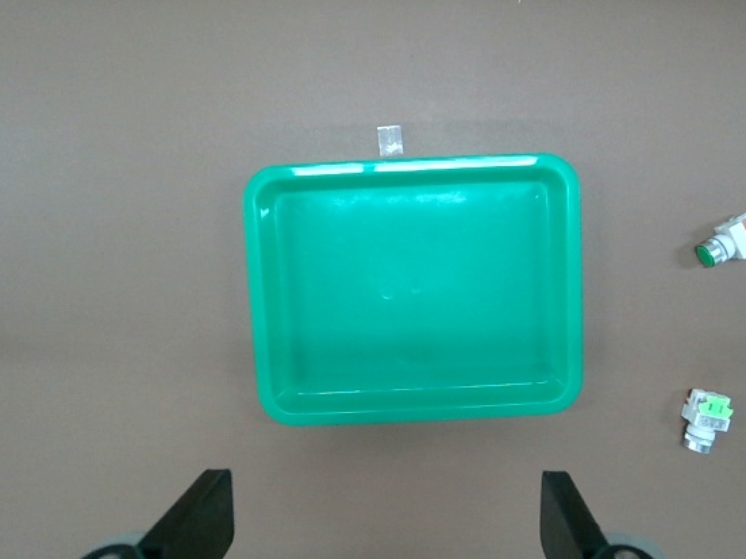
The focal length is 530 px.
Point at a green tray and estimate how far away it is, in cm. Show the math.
Pixel: (411, 295)
Edge pixels: (251, 297), (583, 280)
Span in the image = sqrt((583 - 251)^2 + (297 - 280)^2) = 332 px
True span: about 33.0 cm
Depth = focal length * true span / span in the image = 530 * 33.0 / 332 = 52.7 cm
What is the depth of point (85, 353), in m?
0.56
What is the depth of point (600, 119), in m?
0.53
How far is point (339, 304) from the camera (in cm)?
54.9
